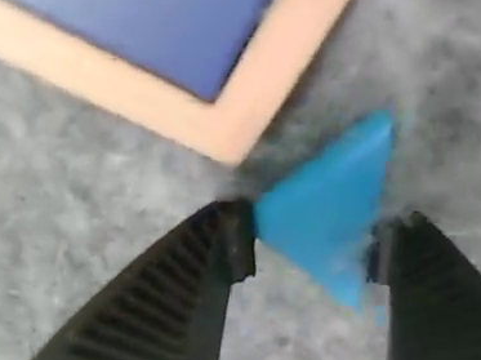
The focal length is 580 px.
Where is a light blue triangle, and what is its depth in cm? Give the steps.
Pixel: (323, 212)
Opposite edges: (269, 190), (377, 210)
Apparent size = sqrt((377 - 269)^2 + (210 - 190)^2) = 110 px
Physical size: about 2.2 cm
Distance from the camera = focal length * physical size / apparent size = 580 * 2.2 / 110 = 11.6 cm
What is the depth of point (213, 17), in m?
0.093
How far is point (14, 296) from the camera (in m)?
0.139
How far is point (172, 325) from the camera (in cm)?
8.9
